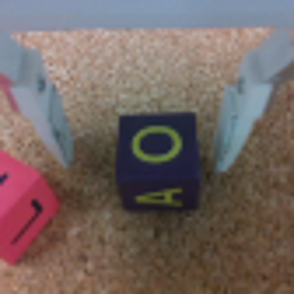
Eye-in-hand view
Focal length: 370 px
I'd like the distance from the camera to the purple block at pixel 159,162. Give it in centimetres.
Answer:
15.3
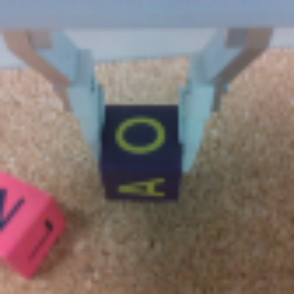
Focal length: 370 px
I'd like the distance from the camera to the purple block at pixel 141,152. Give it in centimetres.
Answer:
18.2
